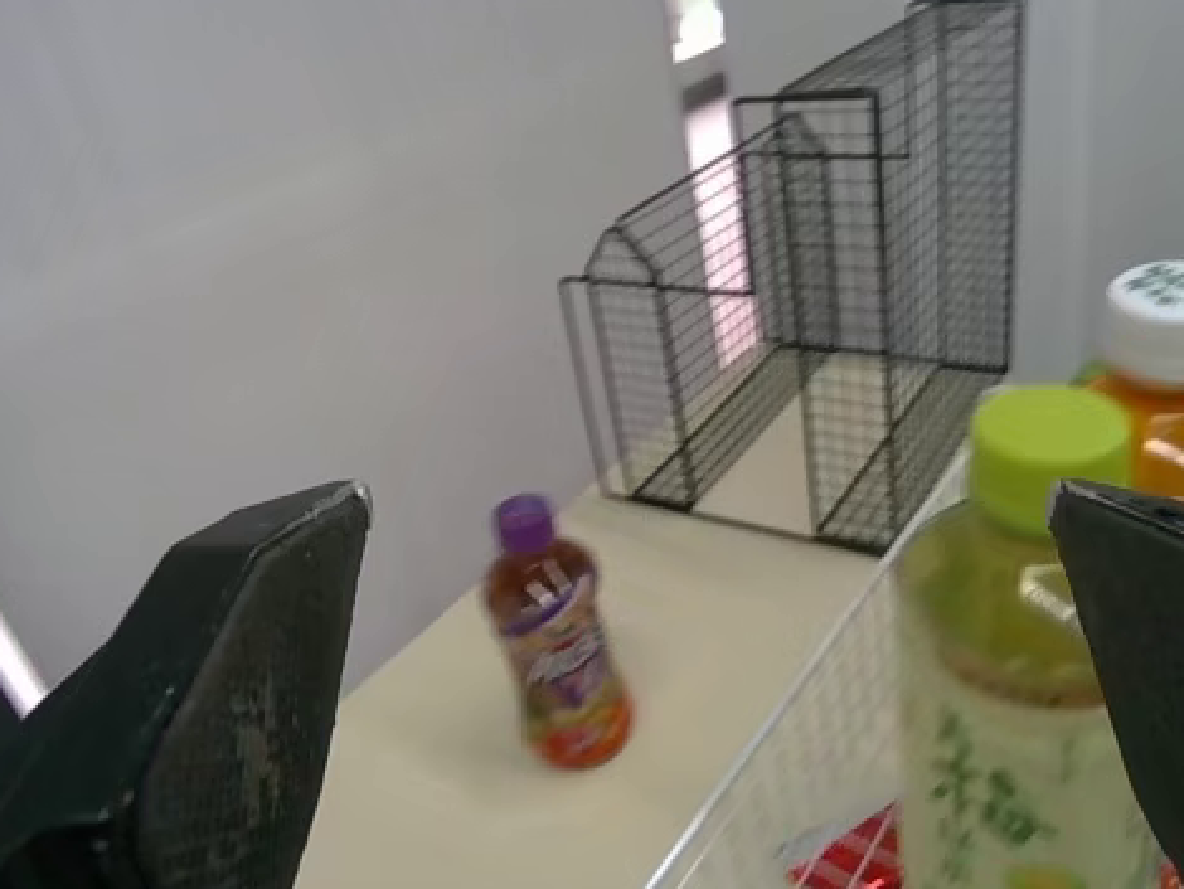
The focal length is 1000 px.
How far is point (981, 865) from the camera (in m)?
0.226
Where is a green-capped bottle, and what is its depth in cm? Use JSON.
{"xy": [1029, 844], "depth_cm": 21.5}
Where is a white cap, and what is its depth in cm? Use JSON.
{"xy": [1180, 313], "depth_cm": 21.4}
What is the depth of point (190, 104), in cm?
60.5
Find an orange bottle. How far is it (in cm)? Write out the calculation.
Location: (540, 580)
Edge pixels: (502, 644), (597, 619)
Size in the image = √((597 − 502)² + (644 − 619)²) = 98 px
Physical size ≈ 4.9 cm
Distance from the camera = focal length × physical size ÷ size in the image = 1000 × 4.9 ÷ 98 = 50.0 cm
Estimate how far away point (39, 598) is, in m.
0.585
